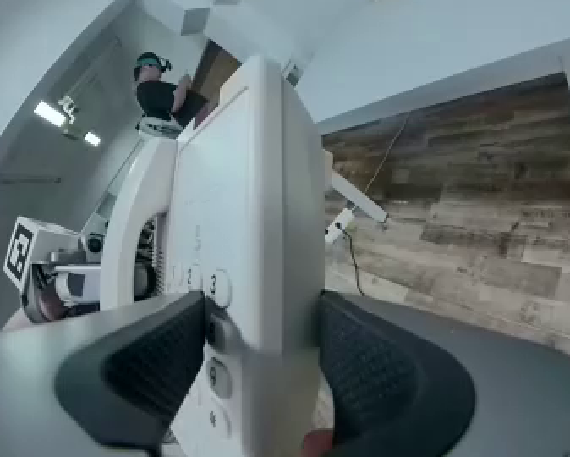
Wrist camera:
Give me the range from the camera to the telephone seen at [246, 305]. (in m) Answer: 0.090 metres
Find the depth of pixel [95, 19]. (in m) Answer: 1.157 metres
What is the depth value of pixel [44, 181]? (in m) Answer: 4.154 metres
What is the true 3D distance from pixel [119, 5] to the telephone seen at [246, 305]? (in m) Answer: 2.441 metres
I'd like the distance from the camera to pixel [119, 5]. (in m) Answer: 1.272 metres
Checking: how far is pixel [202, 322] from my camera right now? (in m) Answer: 0.105 metres
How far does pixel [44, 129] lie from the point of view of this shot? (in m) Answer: 3.042 metres
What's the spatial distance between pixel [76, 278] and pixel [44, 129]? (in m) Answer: 5.078 metres
